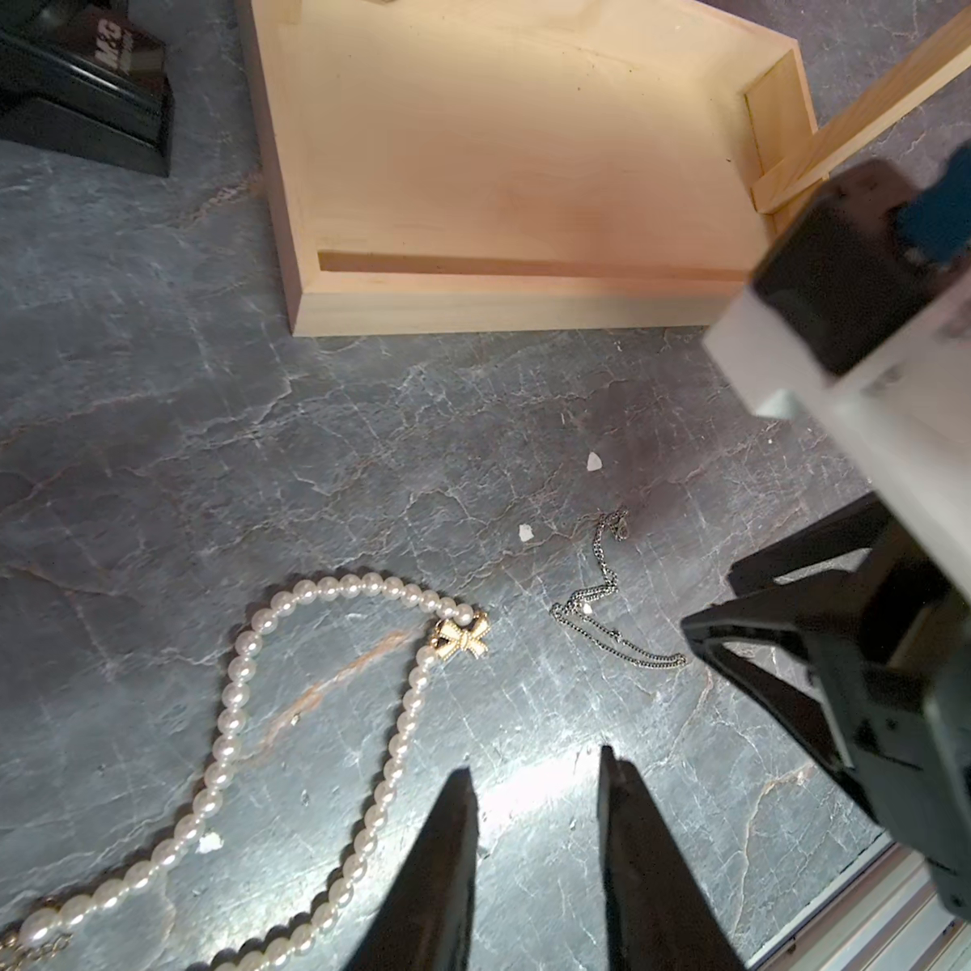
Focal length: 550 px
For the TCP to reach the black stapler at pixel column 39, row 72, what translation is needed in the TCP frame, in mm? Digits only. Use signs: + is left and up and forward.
+138, +115, +119
